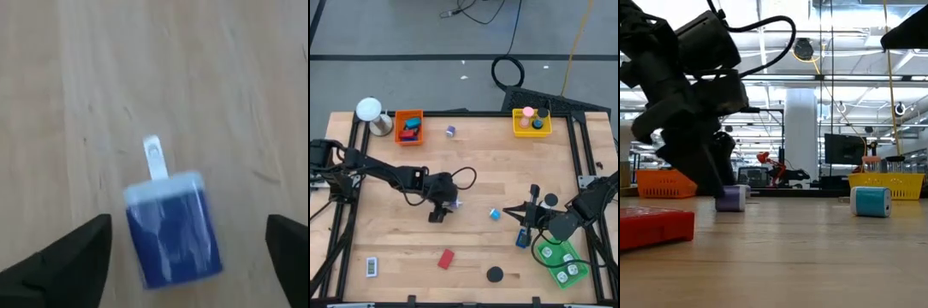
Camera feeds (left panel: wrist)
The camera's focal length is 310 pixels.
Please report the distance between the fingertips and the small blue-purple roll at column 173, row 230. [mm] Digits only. 10
